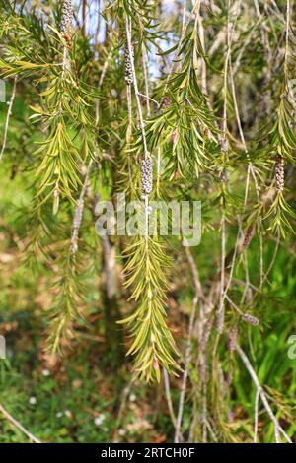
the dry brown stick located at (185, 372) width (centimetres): 0.6
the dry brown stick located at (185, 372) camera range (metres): 1.148
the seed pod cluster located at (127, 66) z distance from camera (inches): 32.4
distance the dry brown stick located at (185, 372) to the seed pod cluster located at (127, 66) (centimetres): 50.1
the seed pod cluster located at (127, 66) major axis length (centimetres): 4.2
